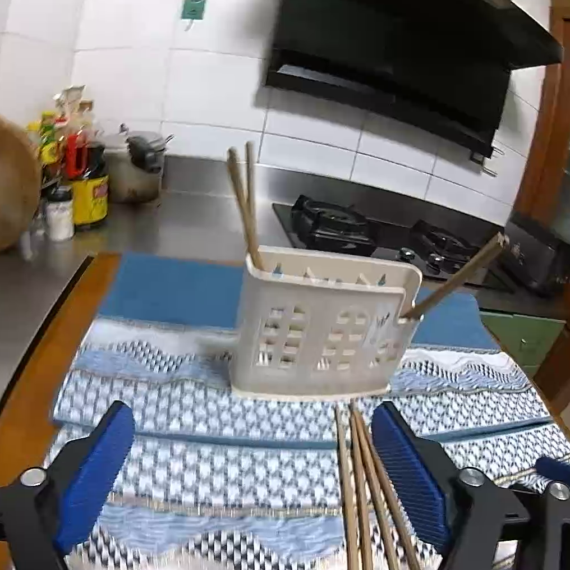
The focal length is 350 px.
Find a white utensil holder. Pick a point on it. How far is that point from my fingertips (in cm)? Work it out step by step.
Where the fingertips would meet: at (252, 403), depth ≈ 13.1 cm
White utensil holder: at (322, 326), depth ≈ 31.1 cm
Forward = object depth - fingertip depth = 31.1 - 13.1 = 18.0 cm
Right of the fingertips ≈ 6.3 cm
Down from the fingertips ≈ -2.2 cm
Straight-line distance = √(forward² + right² + down²) = √(18.0² + 6.3² + (-2.2)²) = 19.2 cm
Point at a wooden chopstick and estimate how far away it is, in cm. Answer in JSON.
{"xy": [350, 520], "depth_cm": 24.6}
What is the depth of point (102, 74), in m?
0.82
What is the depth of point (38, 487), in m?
0.06
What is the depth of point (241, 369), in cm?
34.3
